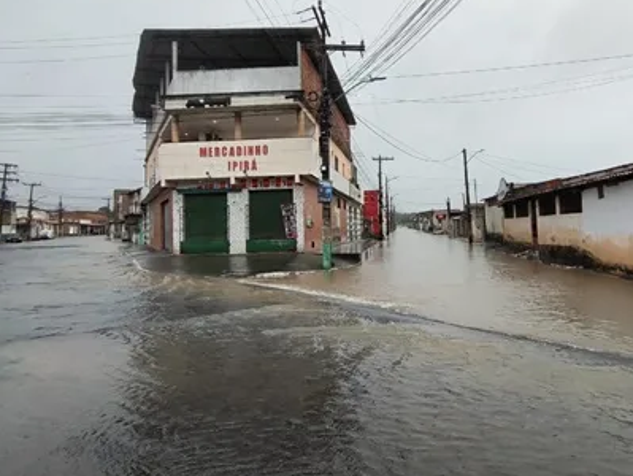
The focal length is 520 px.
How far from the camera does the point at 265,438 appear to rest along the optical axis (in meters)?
4.06

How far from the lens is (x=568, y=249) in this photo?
706 inches

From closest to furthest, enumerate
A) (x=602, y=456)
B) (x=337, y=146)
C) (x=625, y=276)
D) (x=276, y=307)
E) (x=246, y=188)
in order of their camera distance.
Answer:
(x=602, y=456), (x=276, y=307), (x=625, y=276), (x=246, y=188), (x=337, y=146)

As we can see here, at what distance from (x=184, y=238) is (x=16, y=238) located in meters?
55.9

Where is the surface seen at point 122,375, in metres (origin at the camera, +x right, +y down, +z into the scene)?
(-1.99, 1.42, 5.91)

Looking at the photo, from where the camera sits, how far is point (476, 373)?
543 centimetres

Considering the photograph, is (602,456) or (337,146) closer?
(602,456)

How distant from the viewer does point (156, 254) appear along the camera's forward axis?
87.3 feet

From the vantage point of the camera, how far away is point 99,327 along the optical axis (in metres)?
8.51

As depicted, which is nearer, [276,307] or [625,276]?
[276,307]

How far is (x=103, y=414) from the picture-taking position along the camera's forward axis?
187 inches

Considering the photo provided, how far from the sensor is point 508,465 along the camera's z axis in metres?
3.39

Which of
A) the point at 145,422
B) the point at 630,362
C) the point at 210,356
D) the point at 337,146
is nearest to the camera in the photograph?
the point at 145,422

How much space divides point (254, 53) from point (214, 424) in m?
25.0

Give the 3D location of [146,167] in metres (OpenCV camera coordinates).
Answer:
(-12.31, -5.31, 40.43)

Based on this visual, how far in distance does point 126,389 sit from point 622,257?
13.2 meters

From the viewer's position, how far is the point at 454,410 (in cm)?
443

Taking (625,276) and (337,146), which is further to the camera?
(337,146)

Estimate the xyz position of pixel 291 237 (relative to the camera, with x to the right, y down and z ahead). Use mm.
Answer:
(-1053, -74, 23797)

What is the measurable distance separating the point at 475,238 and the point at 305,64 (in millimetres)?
26620

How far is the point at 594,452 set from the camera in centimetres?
351

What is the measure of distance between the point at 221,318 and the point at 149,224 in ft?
97.0

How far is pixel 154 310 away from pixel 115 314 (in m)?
0.65
